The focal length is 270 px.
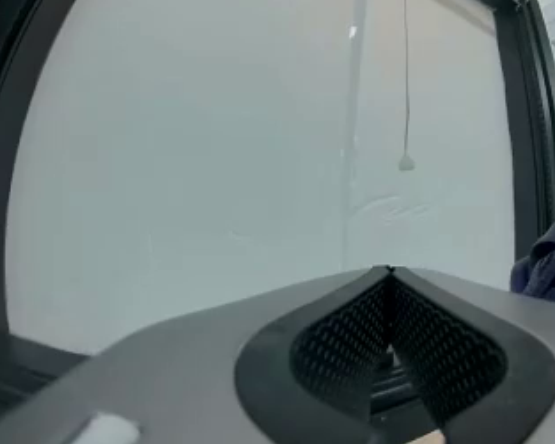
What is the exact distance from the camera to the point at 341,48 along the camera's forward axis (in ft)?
1.04

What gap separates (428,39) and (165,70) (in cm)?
42.4

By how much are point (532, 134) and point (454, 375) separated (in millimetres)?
553

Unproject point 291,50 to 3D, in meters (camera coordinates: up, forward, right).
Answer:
(0.218, 0.307, 0.005)

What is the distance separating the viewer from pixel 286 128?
0.32 m

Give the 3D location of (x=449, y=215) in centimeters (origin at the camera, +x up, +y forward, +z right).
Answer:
(-0.3, 36.8, 26.5)

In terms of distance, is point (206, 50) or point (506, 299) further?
point (206, 50)

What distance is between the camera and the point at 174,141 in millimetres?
296

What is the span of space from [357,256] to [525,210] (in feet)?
1.22

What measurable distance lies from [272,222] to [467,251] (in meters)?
0.32

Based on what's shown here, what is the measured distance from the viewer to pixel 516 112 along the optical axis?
368 mm

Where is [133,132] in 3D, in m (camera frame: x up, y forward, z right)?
(0.086, 0.288, -0.160)

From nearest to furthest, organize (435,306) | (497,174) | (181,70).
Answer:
(435,306) < (181,70) < (497,174)

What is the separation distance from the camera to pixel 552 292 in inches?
4.56

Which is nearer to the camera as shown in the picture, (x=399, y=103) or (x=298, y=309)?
(x=298, y=309)

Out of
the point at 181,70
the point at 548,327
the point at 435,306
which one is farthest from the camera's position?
the point at 181,70

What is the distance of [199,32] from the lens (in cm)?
28.7

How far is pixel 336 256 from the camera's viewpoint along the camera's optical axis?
33.6 centimetres

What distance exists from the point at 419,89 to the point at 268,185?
284 mm

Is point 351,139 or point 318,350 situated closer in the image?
point 318,350

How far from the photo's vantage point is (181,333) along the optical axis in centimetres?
8.0

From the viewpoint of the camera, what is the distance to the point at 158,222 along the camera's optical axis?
11.81 inches

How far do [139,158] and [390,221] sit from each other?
313mm
